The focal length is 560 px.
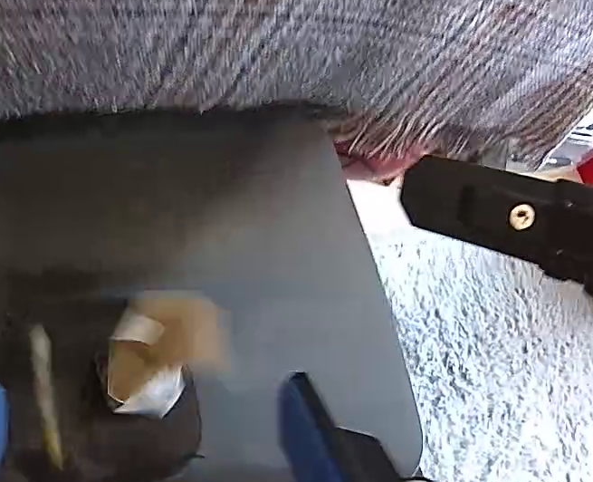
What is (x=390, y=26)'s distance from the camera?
215mm

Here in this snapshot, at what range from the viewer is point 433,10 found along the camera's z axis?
0.211 metres

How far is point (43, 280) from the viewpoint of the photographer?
190 mm

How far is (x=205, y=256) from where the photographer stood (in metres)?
0.226

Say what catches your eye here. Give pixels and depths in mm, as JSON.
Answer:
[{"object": "dark bin", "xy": [180, 224], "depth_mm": 226}, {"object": "thin pale stick", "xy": [45, 396], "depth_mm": 175}, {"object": "grey shaggy rug", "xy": [506, 314], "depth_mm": 641}]

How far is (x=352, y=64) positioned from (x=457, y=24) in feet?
0.168

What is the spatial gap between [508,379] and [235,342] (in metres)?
0.488

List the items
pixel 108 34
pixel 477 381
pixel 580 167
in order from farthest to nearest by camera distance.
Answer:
pixel 580 167 > pixel 477 381 > pixel 108 34

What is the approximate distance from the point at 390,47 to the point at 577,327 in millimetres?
625

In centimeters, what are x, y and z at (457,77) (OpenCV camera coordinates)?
(8.4, -7.9, 26.4)

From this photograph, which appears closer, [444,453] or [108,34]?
[108,34]

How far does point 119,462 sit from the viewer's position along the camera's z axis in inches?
6.99

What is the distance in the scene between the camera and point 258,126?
263 millimetres

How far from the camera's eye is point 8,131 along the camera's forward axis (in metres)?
0.204

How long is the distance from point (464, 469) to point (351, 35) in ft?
1.547

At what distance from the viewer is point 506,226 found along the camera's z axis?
0.122m

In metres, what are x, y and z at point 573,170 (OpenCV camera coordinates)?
(0.426, -0.101, 0.765)

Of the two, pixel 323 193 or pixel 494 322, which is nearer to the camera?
pixel 323 193
